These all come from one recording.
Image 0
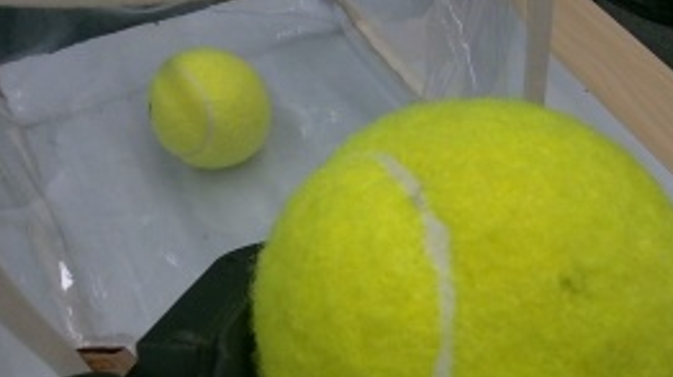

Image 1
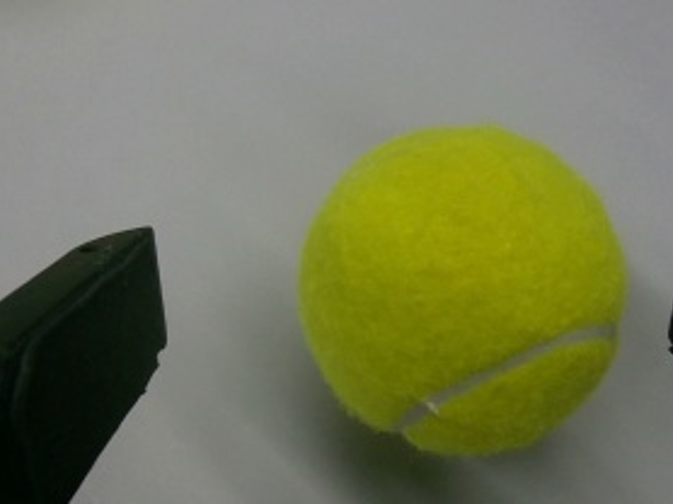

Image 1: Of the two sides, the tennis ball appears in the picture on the right.
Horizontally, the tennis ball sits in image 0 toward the left.
